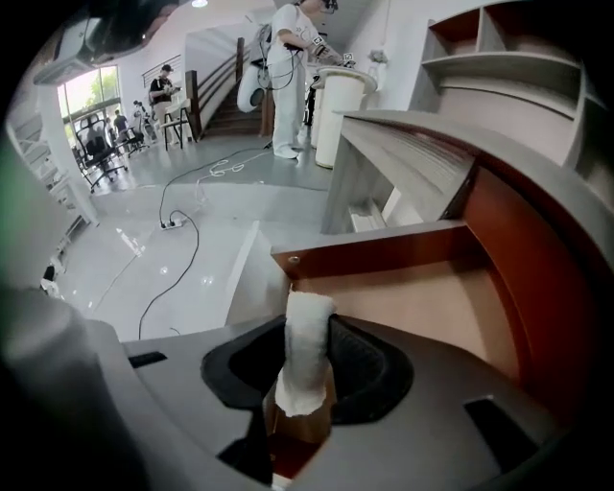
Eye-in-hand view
**Give an estimate of the distance between pixel (311, 229) and the small white cloth-like roll at pixel (305, 350).**
Roughly 904 mm.

**Which object has the greater depth, pixel (373, 189) or the small white cloth-like roll at pixel (305, 350)?**
Pixel (373, 189).

**How much is the distance from pixel (373, 189) to pixel (183, 250)?**
Roughly 1171 mm.

**So how far away from us is pixel (215, 187) in this picture?**
Roughly 807 mm.

**Depth check: is pixel (196, 158) in front of pixel (183, 250) from the camera's point of view? Return a boolean.**
False

**pixel (265, 205) further than 2000 mm from cam
Return a boolean.**
False

